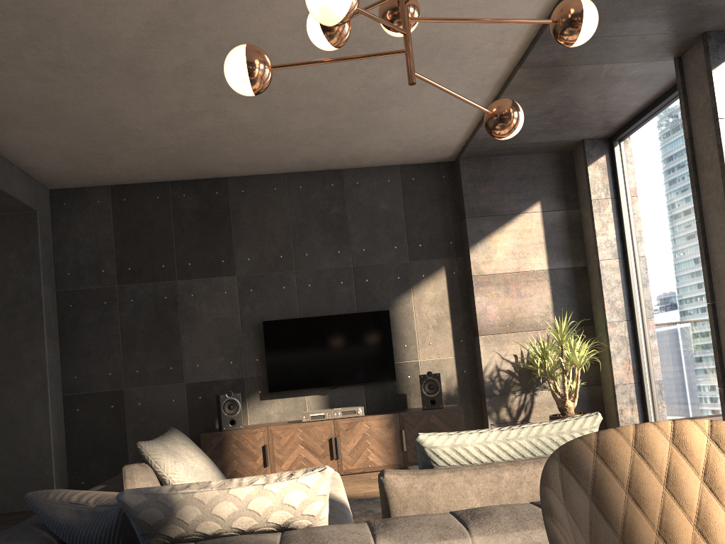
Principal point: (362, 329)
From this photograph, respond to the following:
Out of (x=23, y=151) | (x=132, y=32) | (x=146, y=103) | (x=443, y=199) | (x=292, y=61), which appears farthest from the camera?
(x=443, y=199)

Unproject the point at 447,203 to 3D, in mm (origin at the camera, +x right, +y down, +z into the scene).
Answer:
(878, -1304, 6488)

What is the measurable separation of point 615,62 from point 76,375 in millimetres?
5416

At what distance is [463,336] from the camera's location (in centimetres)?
639

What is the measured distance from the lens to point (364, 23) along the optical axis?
380cm

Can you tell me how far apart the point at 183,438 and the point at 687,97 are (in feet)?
13.7

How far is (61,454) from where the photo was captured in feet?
19.3

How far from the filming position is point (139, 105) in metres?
4.58

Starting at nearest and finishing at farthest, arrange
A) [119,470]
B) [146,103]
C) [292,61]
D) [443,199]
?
1. [292,61]
2. [146,103]
3. [119,470]
4. [443,199]

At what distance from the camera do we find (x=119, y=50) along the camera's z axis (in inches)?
151

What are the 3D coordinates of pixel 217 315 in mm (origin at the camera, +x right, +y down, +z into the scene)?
(-1447, -137, 6219)

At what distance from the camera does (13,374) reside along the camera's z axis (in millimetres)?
5741

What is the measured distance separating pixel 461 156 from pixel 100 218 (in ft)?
11.9

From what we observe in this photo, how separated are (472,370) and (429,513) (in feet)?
15.9

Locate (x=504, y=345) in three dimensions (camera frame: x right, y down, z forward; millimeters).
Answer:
(1413, 159, 6223)

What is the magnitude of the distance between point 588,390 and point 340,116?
3574mm

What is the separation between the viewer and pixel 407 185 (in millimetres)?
6472

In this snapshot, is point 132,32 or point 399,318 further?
point 399,318

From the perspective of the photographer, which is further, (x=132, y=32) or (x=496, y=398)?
(x=496, y=398)

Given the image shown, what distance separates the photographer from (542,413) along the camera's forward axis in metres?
6.20

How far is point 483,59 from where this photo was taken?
14.4 feet

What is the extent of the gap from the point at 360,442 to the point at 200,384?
67.3 inches

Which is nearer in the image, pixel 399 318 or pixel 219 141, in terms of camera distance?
pixel 219 141
